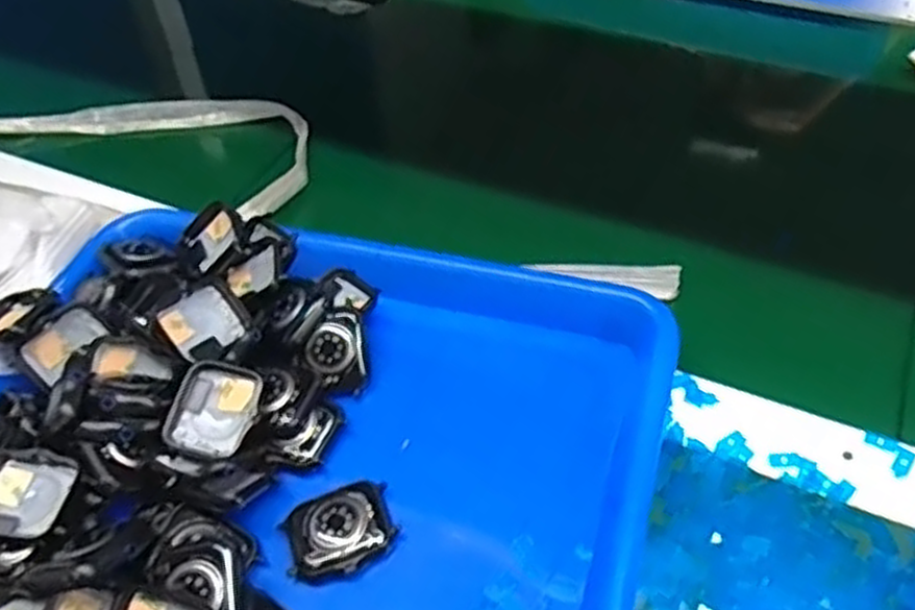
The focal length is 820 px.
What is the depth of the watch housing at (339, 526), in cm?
36.4
